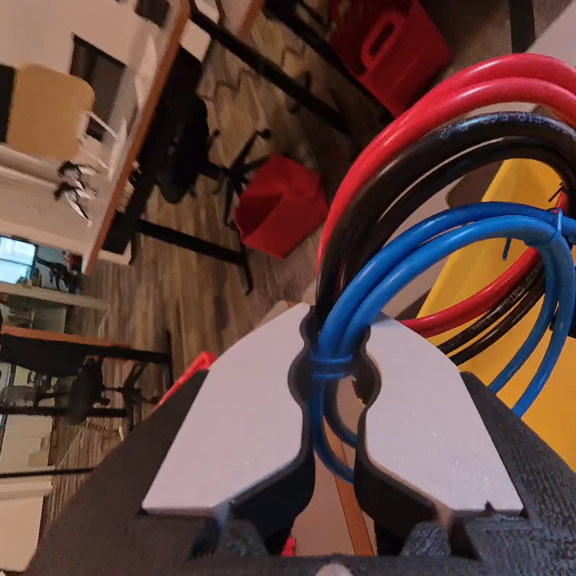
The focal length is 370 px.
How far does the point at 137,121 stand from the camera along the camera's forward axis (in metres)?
1.469

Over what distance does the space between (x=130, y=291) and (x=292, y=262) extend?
3.300m

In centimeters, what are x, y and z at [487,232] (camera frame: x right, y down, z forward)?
(6.0, -1.6, 10.6)

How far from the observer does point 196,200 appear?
11.853ft

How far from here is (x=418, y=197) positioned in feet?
0.356

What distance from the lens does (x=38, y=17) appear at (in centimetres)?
374.2

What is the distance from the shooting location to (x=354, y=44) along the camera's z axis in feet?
5.130

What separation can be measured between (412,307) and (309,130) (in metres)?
2.005

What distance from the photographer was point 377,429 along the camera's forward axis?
73mm

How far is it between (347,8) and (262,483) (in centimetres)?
194.0

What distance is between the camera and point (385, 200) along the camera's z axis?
10.9cm

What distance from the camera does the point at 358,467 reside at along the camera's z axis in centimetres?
6.9

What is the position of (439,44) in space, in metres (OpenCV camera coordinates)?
(0.574, -0.885, 1.417)

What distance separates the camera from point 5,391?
12.102ft

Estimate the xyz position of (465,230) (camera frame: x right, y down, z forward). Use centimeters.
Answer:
(5.3, -1.6, 10.5)
